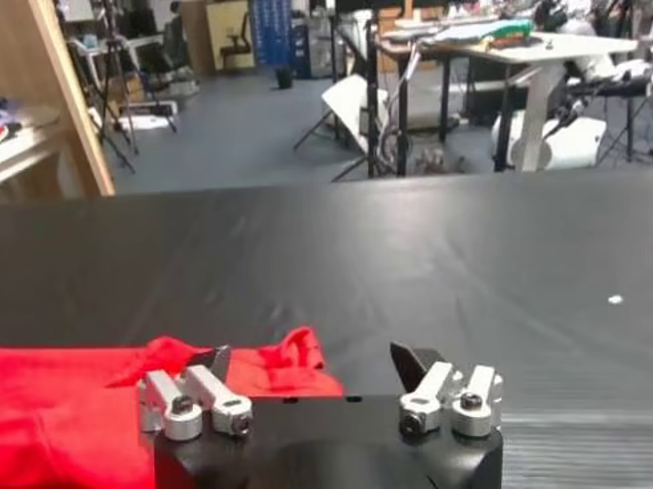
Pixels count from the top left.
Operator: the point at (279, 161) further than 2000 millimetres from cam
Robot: yes
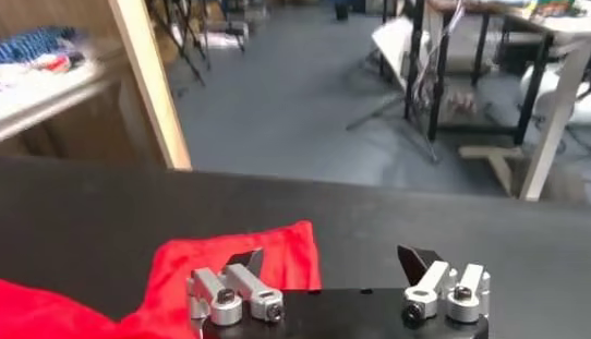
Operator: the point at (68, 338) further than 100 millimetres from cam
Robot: yes
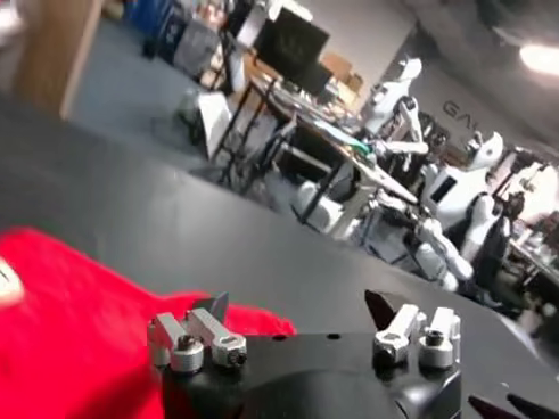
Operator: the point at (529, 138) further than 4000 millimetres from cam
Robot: yes
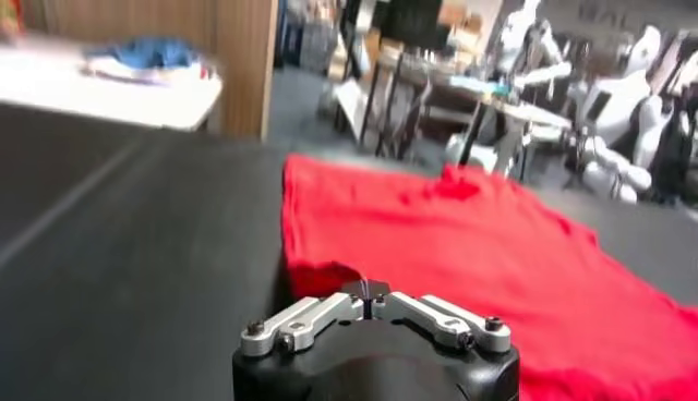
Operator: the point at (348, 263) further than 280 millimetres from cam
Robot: yes
